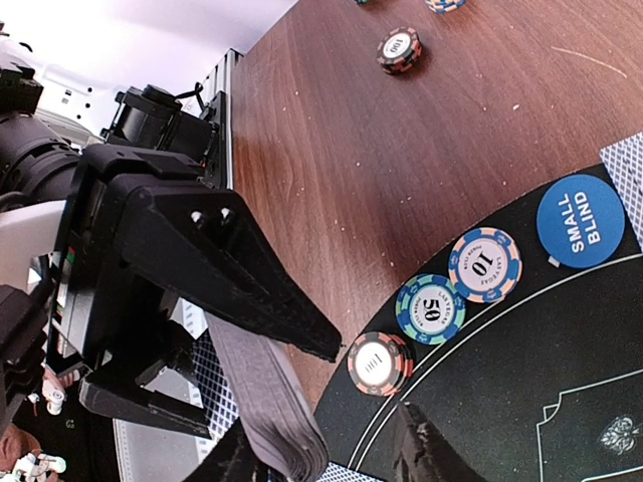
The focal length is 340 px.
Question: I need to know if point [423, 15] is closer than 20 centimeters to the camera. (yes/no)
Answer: no

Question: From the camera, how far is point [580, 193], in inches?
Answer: 5.6 inches

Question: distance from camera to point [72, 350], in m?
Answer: 0.109 meters

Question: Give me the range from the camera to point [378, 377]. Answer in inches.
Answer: 7.6 inches

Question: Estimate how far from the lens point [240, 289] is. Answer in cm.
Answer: 9.5 centimeters

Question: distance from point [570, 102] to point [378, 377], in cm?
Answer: 20.2 centimeters

